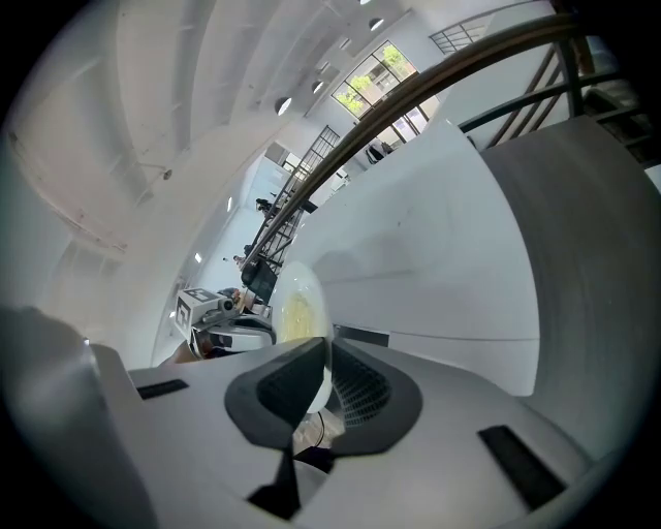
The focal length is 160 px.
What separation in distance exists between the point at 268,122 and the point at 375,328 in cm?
622.8

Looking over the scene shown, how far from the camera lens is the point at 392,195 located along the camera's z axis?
17.6 cm

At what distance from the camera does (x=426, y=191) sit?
0.14 meters

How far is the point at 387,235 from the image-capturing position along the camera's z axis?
0.16 m

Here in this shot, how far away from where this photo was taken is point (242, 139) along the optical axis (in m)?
3.38

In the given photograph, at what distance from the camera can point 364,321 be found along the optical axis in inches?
5.48

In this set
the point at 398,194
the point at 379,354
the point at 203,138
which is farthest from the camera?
the point at 203,138

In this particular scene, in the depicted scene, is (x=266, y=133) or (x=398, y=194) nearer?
(x=398, y=194)

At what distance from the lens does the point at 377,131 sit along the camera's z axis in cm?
44.7

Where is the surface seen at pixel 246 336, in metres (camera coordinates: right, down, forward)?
(-0.114, 0.103, 0.192)

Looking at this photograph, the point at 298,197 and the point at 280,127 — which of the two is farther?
the point at 280,127

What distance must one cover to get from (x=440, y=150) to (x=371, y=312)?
0.657 ft

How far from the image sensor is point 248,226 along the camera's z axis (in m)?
5.73

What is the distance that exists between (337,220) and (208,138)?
495.4 centimetres

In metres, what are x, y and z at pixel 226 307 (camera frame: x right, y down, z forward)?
(-0.188, 0.083, 0.254)

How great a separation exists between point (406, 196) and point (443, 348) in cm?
15.1

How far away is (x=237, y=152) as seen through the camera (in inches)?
131.45
